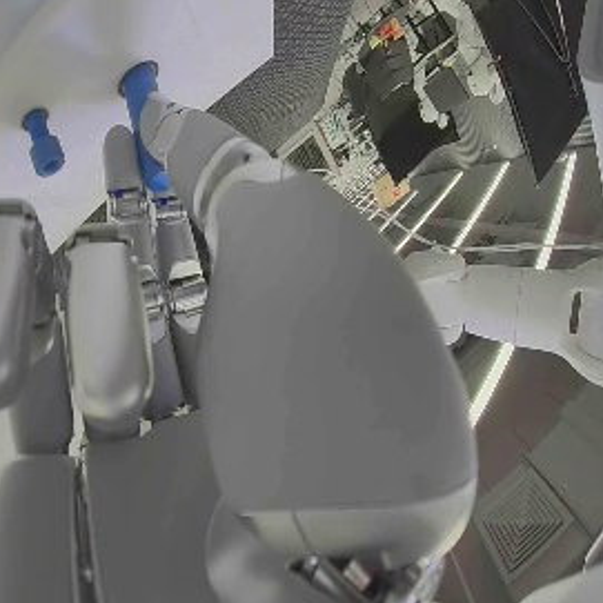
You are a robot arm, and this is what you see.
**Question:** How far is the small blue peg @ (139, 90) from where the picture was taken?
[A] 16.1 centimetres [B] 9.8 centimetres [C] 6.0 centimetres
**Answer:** B

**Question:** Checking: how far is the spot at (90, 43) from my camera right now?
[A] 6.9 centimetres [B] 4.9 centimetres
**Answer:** A

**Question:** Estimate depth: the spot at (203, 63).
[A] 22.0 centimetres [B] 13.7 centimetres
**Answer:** B

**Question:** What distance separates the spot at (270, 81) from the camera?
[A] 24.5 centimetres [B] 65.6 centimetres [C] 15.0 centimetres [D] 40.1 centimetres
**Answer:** A

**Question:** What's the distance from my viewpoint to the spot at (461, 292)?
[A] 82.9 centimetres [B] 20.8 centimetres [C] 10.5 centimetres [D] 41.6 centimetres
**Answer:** D

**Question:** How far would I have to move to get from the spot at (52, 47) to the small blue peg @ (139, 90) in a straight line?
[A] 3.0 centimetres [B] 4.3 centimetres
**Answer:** B

